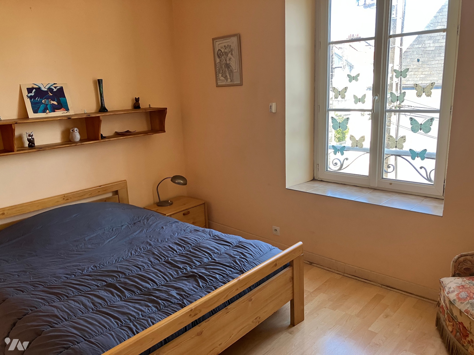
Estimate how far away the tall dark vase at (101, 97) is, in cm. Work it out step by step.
Opposite edges: (101, 78), (103, 112)
Physical size ≈ 27.9 cm
Size in pixels = √((103 - 101)² + (112 - 78)²) = 34 px
Focal length ≈ 380 px
Depth = focal length · physical size / size in pixels = 380 · 27.9 / 34 = 311.8 cm
